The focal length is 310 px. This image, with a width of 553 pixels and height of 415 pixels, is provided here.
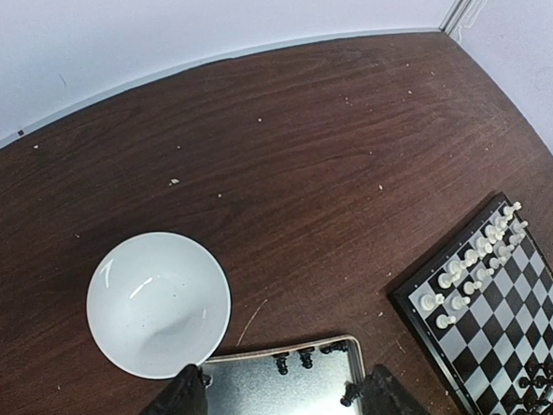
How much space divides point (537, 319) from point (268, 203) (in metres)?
0.414

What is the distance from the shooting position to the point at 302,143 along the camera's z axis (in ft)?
1.304

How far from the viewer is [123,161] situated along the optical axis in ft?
1.137

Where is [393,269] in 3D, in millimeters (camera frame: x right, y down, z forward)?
(135, 71, 340)

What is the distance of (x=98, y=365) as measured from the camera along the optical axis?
24.6 cm

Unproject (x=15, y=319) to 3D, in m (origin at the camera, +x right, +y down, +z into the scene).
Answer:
(-0.283, 0.117, 0.244)

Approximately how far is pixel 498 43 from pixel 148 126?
2.678 feet

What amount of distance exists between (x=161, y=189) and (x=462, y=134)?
1.584 ft

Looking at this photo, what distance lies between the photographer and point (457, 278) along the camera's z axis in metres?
0.324

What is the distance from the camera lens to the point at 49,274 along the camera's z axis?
0.899 feet

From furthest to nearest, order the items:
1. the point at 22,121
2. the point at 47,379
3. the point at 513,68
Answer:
1. the point at 513,68
2. the point at 22,121
3. the point at 47,379

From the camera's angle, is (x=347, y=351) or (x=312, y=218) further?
(x=312, y=218)

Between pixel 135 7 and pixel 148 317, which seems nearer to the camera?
pixel 148 317

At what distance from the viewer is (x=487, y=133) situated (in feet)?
1.608

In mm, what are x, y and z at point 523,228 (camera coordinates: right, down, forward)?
(384, 29, 385)

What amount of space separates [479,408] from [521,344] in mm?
112

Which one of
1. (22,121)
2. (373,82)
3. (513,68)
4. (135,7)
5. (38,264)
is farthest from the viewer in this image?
(513,68)

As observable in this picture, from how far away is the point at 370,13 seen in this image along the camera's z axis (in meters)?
0.539

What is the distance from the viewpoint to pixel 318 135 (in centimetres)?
40.8

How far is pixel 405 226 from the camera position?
0.368 metres

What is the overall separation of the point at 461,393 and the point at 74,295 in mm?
435

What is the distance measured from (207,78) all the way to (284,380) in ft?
1.311

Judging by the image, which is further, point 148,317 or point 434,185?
point 434,185
